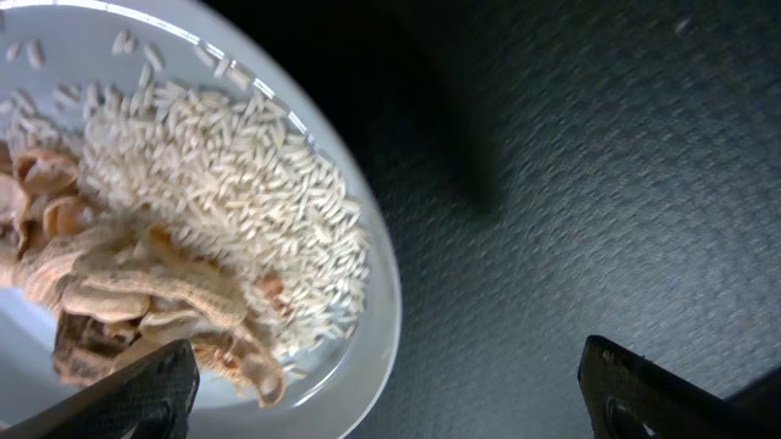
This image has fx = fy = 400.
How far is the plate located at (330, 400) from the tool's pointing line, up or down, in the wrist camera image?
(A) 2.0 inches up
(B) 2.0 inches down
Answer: (B)
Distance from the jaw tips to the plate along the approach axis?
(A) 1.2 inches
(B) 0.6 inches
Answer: (A)
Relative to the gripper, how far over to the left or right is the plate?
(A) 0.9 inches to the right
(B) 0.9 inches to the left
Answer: (B)
